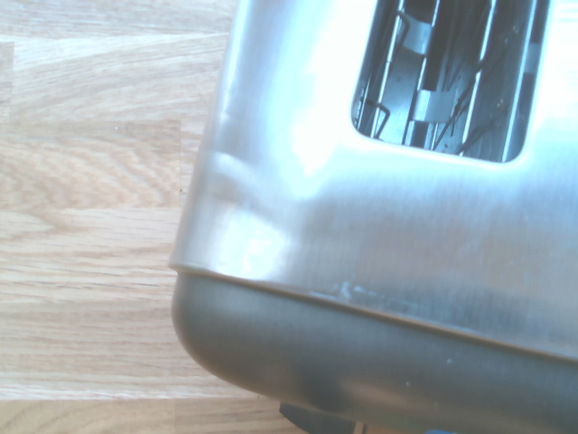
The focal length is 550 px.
**Question:** Estimate the distance between the camera and pixel <145, 104>. Round it.
**Answer:** Around 0.30 metres.

**Question:** If I'm looking through this camera, how far away is pixel <125, 380>? Round it.
**Answer:** 0.28 metres or so.

**Question:** Figure out whether pixel <96, 414> or pixel <540, 152> is nearer the camera.
**Answer:** Pixel <540, 152>, I think.

**Question:** Of pixel <521, 237> and pixel <171, 34>, which is a longer way from the camera?
**Answer:** Pixel <171, 34> lies farther out.

**Question:** How far away from the viewer does pixel <526, 199> sit? Round it.
**Answer:** 0.14 metres or so.

**Question:** What's the distance between pixel <171, 34> and pixel <521, 237>? Round it.
**Answer:** Estimated: 0.23 metres.

